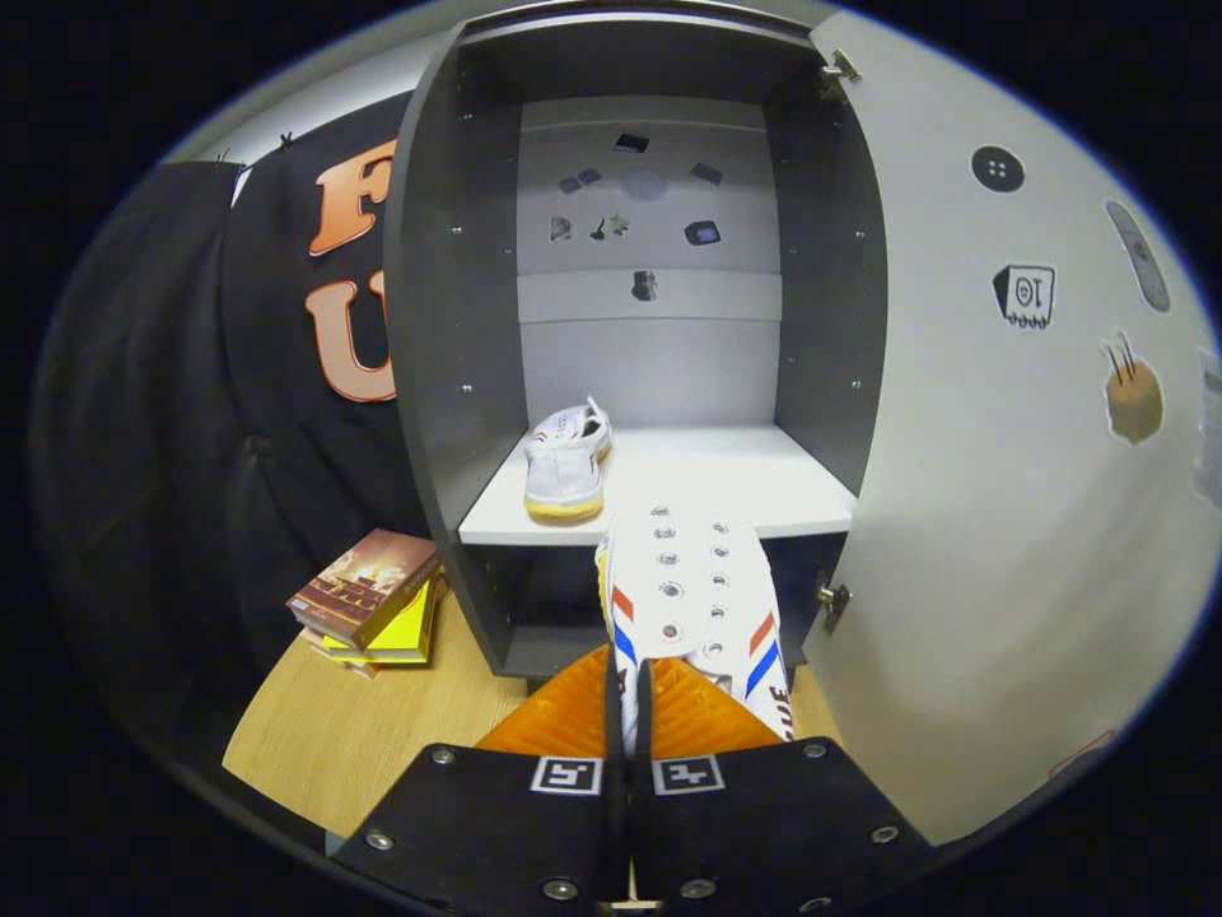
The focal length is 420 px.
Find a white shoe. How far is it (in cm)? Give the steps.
Pixel: (570, 441)
Opposite edges: (527, 459), (601, 459)
Apparent span = 601 − 527 = 74 px
True span ≈ 6.1 cm
Distance from the camera = focal length × true span ÷ apparent span = 420 × 6.1 ÷ 74 = 34.6 cm
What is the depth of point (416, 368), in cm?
25.7
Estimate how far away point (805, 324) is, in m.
0.416
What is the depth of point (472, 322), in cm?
34.5
